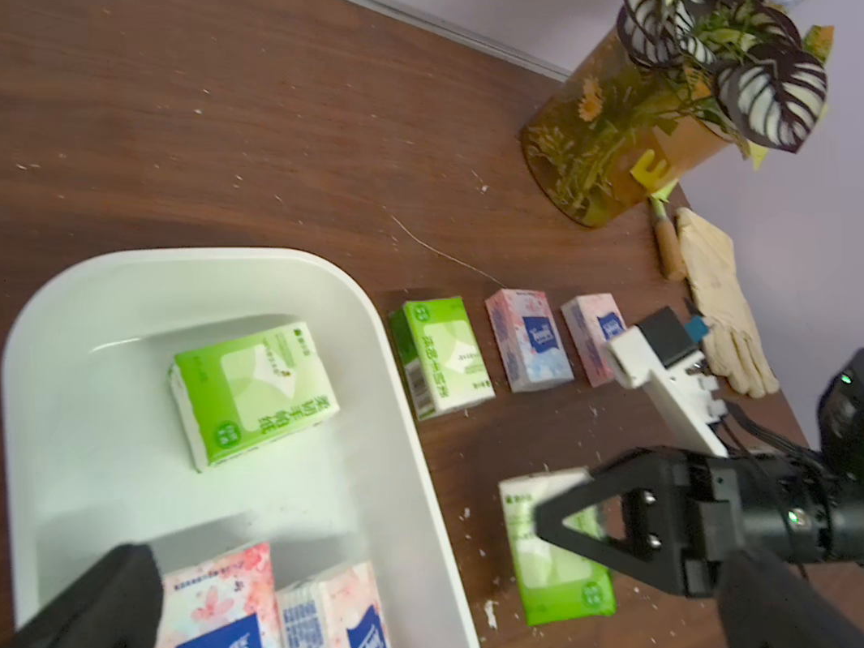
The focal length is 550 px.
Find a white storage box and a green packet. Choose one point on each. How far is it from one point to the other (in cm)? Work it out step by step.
White storage box: at (334, 495), depth ≈ 30.9 cm
Green packet: at (561, 582), depth ≈ 31.3 cm
Difference in the image plane ≈ 13.8 cm
Depth difference = 31.3 - 30.9 = 0.4 cm
Straight-line distance = sqrt(difference in the image plane^2 + depth difference^2) = sqrt(13.8^2 + 0.4^2) = 13.8 cm
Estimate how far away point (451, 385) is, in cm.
36.1
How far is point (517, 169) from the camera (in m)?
0.568
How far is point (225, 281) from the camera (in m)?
0.285
